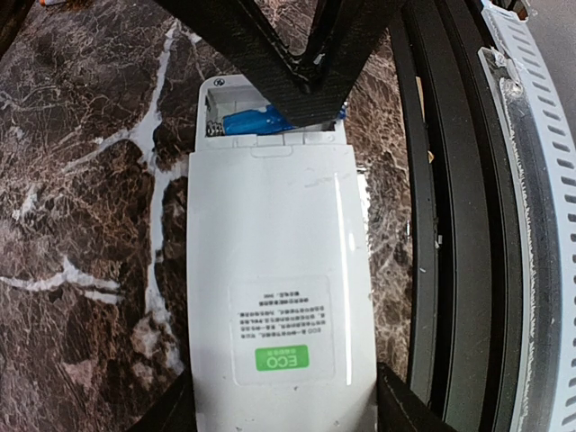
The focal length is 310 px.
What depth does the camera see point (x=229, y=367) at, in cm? 8.0 cm
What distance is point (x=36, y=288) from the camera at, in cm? 10.1 cm
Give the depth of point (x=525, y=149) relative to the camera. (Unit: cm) 12.1 cm
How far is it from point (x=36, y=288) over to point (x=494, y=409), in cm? 20.6 cm
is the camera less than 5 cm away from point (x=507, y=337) no
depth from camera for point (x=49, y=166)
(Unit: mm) 115 mm
